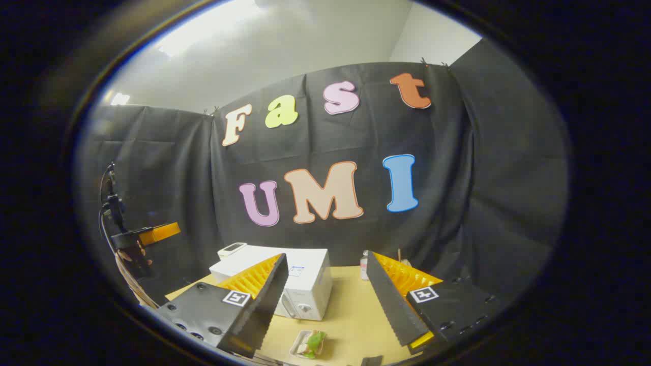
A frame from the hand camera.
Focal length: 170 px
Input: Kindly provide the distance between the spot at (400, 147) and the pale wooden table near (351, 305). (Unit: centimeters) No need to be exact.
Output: Roughly 81 cm in a straight line.
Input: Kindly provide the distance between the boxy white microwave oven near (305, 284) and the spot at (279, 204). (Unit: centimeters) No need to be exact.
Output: Roughly 55 cm in a straight line.
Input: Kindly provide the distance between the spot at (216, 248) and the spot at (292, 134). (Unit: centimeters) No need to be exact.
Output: Roughly 109 cm in a straight line.
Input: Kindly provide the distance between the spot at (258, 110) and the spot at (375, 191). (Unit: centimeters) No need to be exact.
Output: Roughly 90 cm in a straight line.
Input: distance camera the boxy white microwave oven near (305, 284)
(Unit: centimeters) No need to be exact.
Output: About 39 cm from the camera.
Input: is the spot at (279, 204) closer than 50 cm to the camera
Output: No.
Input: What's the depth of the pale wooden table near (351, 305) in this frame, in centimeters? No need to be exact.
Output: Its depth is about 49 cm.
